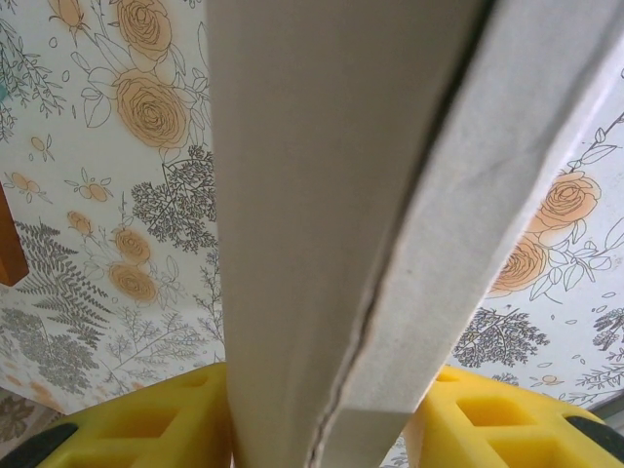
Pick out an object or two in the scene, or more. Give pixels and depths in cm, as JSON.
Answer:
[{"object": "folded panels", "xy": [331, 195], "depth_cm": 4.9}]

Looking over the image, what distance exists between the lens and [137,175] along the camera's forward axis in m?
0.220

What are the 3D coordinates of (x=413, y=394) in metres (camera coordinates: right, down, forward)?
(0.017, 0.028, 0.066)

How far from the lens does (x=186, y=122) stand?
0.626ft

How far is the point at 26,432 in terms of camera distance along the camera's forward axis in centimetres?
55.5

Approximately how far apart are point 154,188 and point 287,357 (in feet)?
0.627

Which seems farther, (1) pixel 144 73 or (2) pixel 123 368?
(2) pixel 123 368

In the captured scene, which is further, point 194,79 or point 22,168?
point 22,168

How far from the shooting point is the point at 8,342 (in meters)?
0.416

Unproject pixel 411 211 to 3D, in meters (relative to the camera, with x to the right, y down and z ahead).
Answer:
(0.012, -0.003, 0.046)

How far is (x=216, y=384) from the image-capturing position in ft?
0.253

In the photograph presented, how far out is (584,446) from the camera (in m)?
0.056

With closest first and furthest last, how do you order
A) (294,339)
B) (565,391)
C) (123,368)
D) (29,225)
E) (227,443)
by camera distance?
1. (294,339)
2. (227,443)
3. (565,391)
4. (29,225)
5. (123,368)

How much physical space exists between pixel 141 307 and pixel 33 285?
0.109 meters

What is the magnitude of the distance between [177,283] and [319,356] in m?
0.236

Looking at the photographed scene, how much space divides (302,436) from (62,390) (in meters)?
0.526

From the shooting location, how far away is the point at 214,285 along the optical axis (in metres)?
0.264

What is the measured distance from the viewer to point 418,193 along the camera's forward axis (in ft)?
0.149
